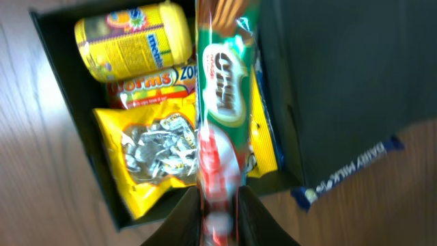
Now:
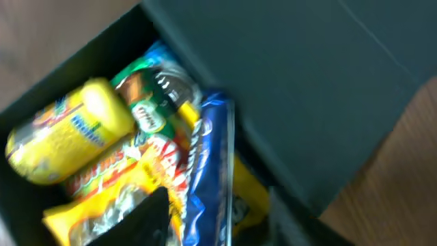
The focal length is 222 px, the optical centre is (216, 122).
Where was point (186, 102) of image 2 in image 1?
hidden
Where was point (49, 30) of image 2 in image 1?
out of view
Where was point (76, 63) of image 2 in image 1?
out of view
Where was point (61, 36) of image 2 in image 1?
out of view
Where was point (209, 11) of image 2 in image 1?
out of view
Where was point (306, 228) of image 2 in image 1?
on the gripper
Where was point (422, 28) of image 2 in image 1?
out of view
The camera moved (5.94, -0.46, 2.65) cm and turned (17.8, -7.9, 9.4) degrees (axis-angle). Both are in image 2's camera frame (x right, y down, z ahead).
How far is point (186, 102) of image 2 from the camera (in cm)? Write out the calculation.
In image 1: hidden, so can't triangulate
Depth ≈ 19.1 cm
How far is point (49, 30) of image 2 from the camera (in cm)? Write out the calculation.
In image 1: out of view, so can't triangulate
Depth ≈ 26.0 cm
